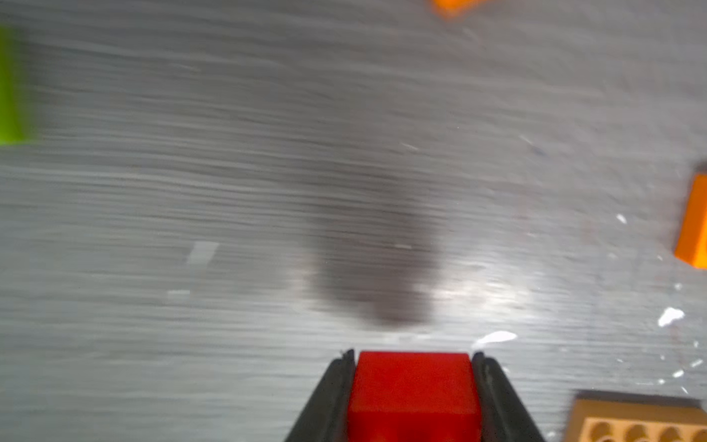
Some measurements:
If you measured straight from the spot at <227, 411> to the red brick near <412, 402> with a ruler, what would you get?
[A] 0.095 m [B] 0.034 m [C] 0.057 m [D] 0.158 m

A

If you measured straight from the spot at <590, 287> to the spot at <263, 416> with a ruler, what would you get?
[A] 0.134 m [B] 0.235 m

A

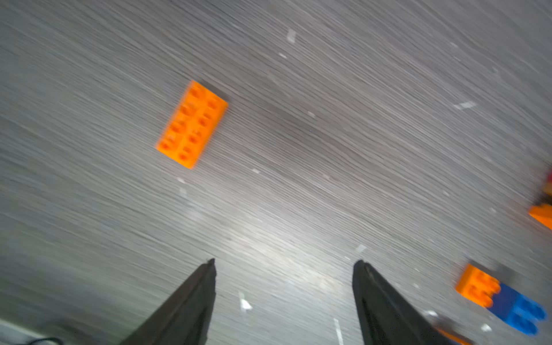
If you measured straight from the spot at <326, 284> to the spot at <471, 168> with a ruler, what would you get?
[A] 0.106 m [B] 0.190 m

B

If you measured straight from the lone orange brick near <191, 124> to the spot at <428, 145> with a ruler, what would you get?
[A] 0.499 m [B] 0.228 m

B

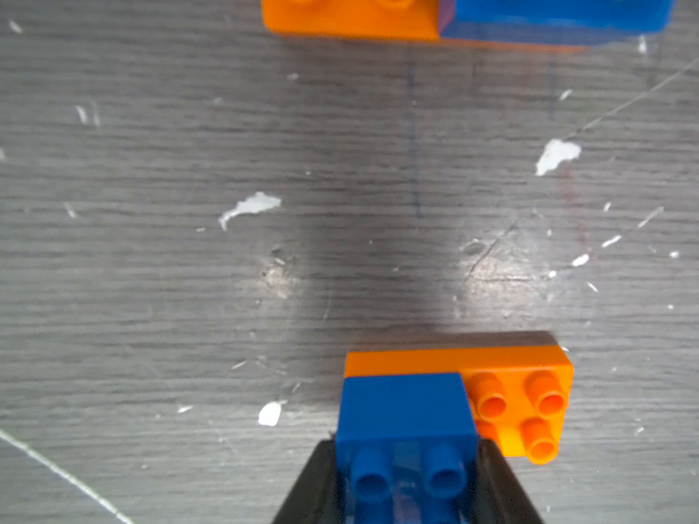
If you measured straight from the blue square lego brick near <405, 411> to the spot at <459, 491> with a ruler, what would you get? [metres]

0.018 m

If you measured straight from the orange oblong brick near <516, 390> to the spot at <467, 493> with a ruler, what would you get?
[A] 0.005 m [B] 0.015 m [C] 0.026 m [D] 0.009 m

C

